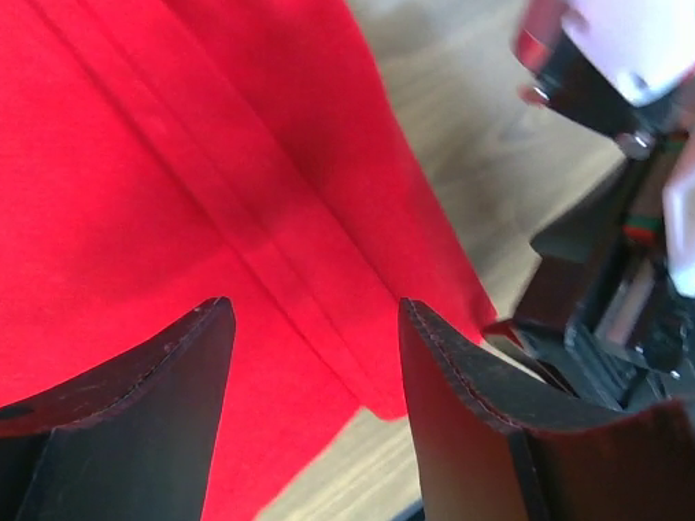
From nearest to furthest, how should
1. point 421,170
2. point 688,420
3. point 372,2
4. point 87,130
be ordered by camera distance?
point 688,420 < point 87,130 < point 372,2 < point 421,170

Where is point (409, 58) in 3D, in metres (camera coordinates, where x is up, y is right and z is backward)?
(0.073, 0.022, -0.193)

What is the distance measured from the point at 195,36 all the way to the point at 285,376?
13.4 centimetres

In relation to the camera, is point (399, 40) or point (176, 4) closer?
point (176, 4)

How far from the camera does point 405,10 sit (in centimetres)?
18.4

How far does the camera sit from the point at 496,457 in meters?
0.066

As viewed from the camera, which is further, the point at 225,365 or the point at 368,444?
the point at 368,444

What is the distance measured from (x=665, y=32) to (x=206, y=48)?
0.121m

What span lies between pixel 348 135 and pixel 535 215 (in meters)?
0.117

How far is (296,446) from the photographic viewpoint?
24.3 cm

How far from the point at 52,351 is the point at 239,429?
8.3 cm

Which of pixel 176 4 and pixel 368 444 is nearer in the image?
pixel 176 4

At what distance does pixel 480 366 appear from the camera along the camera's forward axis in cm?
9.4

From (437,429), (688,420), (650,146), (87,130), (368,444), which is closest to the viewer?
(688,420)

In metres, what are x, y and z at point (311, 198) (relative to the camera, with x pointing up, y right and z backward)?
(0.022, -0.013, -0.192)

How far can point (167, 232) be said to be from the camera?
0.173 m

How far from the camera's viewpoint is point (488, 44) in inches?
8.13

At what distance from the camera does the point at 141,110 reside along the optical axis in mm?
156

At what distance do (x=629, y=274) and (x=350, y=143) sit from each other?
0.101m

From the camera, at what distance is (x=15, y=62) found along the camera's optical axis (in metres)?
0.139

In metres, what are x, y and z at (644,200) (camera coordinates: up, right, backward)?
(0.015, 0.073, -0.132)

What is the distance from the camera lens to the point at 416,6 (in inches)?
7.32

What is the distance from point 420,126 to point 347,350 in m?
0.097
